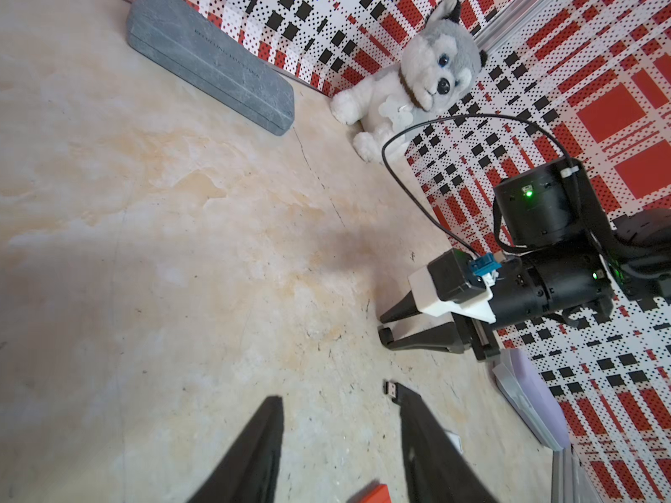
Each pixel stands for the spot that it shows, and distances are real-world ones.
How far is it from point 258,332 over to point 230,172?
~5.7 inches
How far is it from point 607,203 over to point 540,444?
~16.7 inches
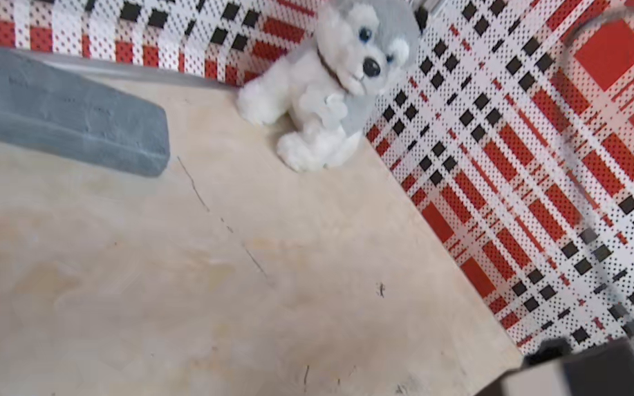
How far is it from point 509,303 over to point 479,113?
~11.7 inches
How far is it from point 290,307 over to point 429,338?
~7.6 inches
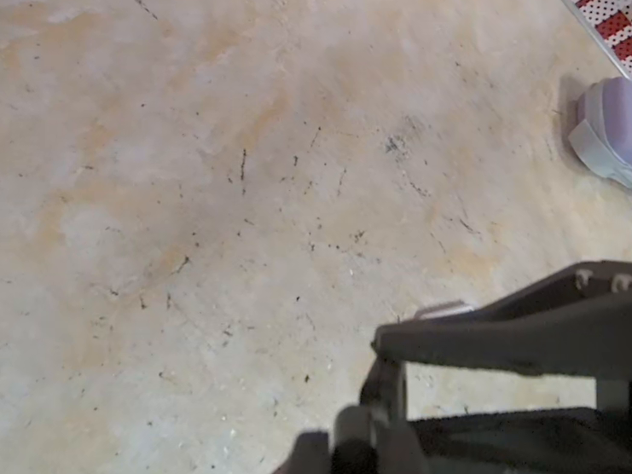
How far is it from point 20,185 over to point 185,51?
~4.6 inches
How far is it from point 29,243 over to point 214,366?
~4.3 inches
